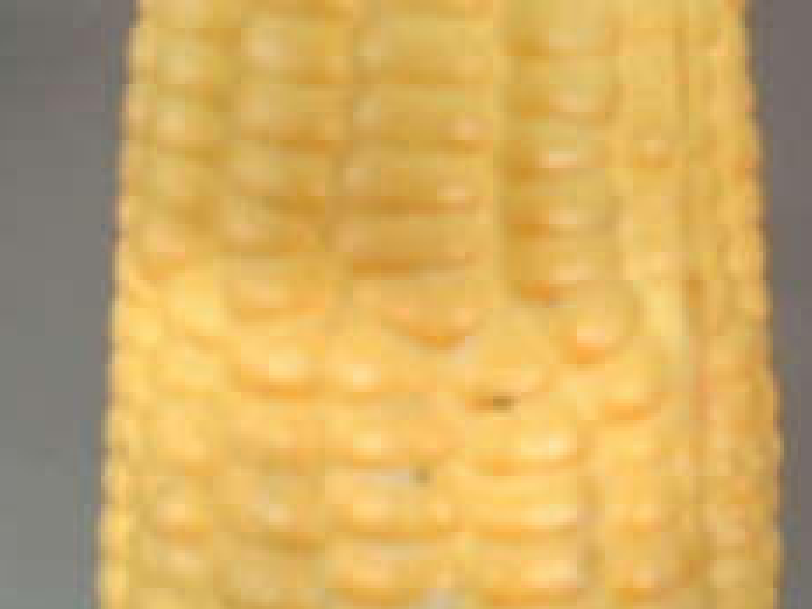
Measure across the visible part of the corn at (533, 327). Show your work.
Real size ≈ 4.8 cm
Opposite edges: (113, 327), (764, 327)
Size in pixels = 764 - 113 = 651 px
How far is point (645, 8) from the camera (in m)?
0.095
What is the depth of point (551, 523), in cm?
8.8
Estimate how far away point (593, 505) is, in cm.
9.0
